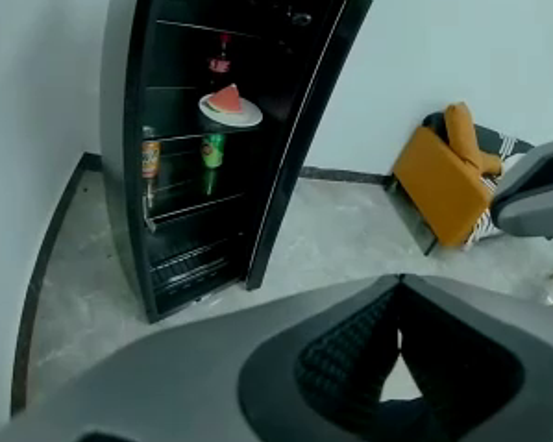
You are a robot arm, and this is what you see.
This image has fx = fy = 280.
Of the plate at column 248, row 117 and the spot at pixel column 505, row 6, the more remote from the camera is the spot at pixel column 505, row 6.
Ranking the spot at pixel column 529, row 208 and the spot at pixel column 503, row 147 by depth, the farther comes out as the spot at pixel column 503, row 147.
The spot at pixel column 267, row 235 is at a depth of 92cm.
Between the spot at pixel column 540, row 34 and the spot at pixel column 509, row 134, the lens is nearest to the spot at pixel column 540, row 34.
distance from the spot at pixel column 509, row 134 to the plate at column 248, row 117 is roughly 188cm
